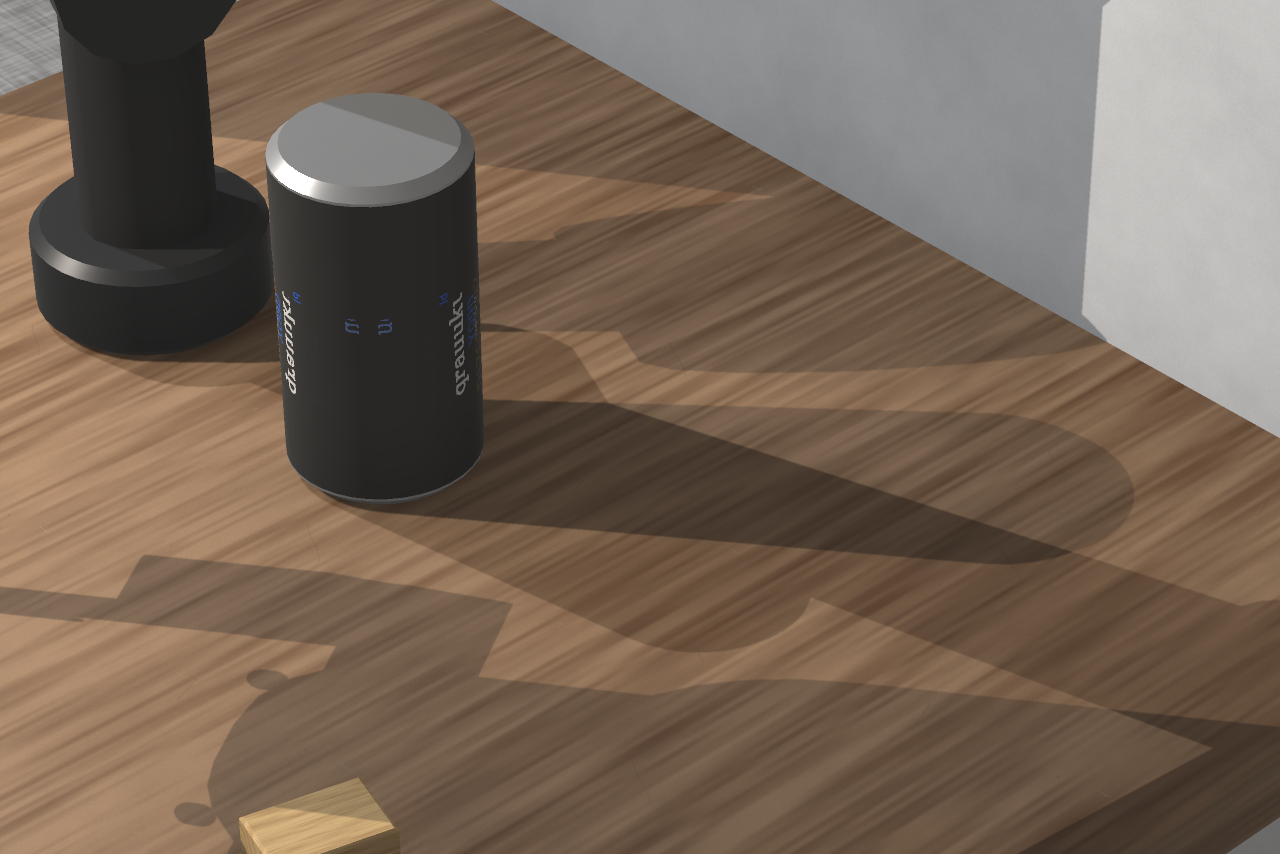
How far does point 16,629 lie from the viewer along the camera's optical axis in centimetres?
113.8

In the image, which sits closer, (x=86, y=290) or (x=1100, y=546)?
(x=1100, y=546)

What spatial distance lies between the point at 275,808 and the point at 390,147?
231 mm

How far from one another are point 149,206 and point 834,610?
0.284m

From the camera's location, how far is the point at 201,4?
1.197m

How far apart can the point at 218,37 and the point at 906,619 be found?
0.453 metres

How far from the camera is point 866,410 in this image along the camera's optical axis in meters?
1.235

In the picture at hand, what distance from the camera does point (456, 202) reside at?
1137 millimetres

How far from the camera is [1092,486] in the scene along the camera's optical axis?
119.9 cm

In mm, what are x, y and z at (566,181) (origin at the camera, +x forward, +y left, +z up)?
(1358, 28, 92)

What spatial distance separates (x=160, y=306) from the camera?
49.11 inches

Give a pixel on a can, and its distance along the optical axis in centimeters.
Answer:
(377,296), 114.0 centimeters

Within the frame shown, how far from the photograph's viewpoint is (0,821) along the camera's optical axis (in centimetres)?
106.3

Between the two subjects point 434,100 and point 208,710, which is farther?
point 434,100

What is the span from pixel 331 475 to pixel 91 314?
125mm

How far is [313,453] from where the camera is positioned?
1.184 m

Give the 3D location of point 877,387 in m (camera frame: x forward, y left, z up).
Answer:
(1.246, -0.082, 0.014)

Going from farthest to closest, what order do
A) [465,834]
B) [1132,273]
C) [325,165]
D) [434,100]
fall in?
[434,100] > [1132,273] > [325,165] > [465,834]
